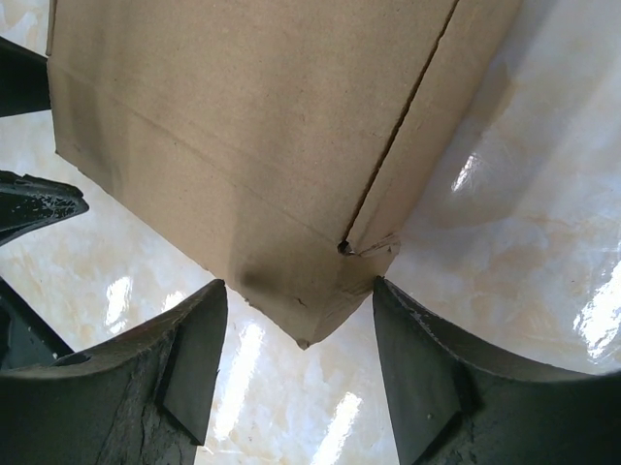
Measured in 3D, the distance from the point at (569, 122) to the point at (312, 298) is 4.1 inches.
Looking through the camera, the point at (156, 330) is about 3.6 inches away.
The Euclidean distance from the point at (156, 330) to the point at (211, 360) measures 1.3 inches.
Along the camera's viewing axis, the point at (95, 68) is 6.4 inches out.
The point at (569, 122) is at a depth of 4.9 inches.
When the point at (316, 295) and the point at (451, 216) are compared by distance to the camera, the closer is the point at (316, 295).
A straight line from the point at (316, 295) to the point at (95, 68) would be 5.4 inches long.
